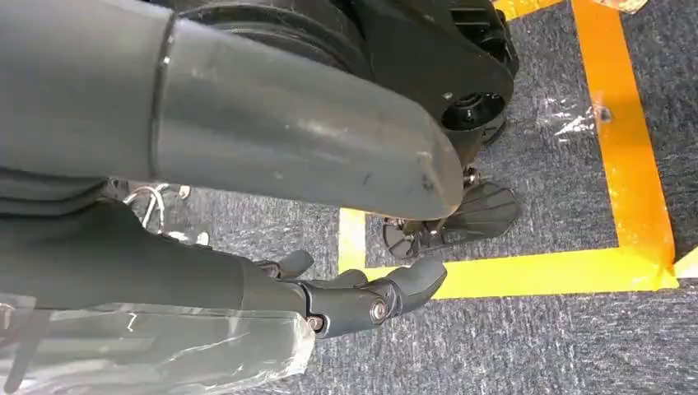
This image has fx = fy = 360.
(1) Next: the surface at column 451, row 349 or the surface at column 284, row 220, which is closer to the camera?
A: the surface at column 284, row 220
B: the surface at column 451, row 349
Solution: B
(2) From where the camera sits, does the surface at column 496, row 262 lie nearer than the surface at column 638, row 265?
A: No
B: Yes
Solution: A
(3) Could you estimate how far the surface at column 419, row 341 is from the camera?
A: 322 mm
B: 2107 mm
C: 1127 mm
D: 602 mm
Solution: D
(4) How much distance lies between the surface at column 564, row 259 and the surface at column 484, row 223, point to point?
A: 230 mm
B: 127 mm
Solution: B
(5) distance from camera to the surface at column 484, row 223?
A: 379 mm
B: 241 mm
C: 154 mm
D: 595 mm
Solution: D
(6) Less than 200 mm between the lens and the surface at column 564, row 259?
A: Yes
B: No
Solution: B
